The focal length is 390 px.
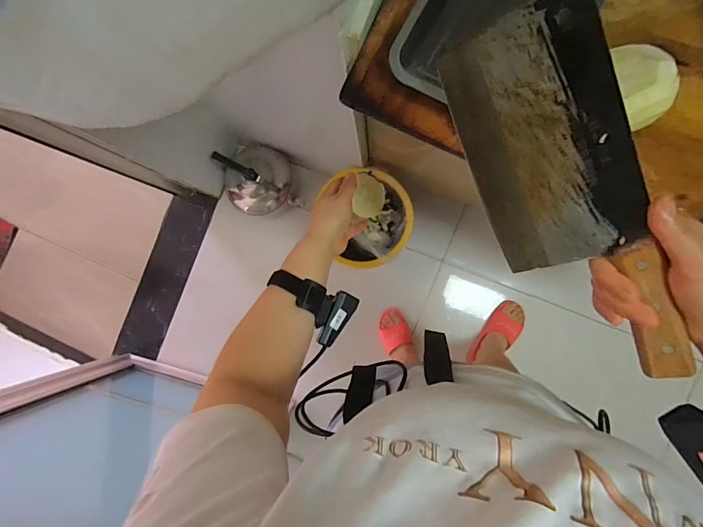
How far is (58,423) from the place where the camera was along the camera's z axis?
115.4 centimetres

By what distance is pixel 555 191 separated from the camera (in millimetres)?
310

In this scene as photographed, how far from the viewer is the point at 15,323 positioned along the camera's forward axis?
4.872 ft

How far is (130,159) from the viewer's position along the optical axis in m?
1.121

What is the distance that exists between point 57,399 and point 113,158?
0.762 m

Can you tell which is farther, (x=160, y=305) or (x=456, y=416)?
(x=160, y=305)

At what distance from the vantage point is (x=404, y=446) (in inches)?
10.61

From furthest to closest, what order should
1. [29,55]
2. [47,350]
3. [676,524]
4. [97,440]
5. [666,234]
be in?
[47,350] → [97,440] → [666,234] → [676,524] → [29,55]

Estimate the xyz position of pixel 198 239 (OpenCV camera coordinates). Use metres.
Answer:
(-0.589, -0.090, 1.454)

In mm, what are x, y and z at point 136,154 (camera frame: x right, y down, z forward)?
(-650, -329, 1133)

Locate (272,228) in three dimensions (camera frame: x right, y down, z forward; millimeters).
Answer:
(-320, -141, 1545)

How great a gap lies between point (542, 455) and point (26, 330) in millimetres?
1879

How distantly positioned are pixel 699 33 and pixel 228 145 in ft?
4.084

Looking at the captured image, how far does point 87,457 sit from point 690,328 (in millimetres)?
1573

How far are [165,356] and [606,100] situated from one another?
1518 mm

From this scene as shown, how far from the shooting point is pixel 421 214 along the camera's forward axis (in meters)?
1.317

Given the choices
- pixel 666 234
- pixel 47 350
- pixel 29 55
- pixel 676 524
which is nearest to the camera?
pixel 29 55

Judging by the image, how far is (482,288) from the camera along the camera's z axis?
4.389 feet

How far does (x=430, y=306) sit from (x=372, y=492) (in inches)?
45.83

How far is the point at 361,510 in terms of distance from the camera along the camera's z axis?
22.6cm

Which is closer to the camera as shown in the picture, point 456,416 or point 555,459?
point 555,459

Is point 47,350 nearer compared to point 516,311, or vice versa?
point 516,311

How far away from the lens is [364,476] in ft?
0.808
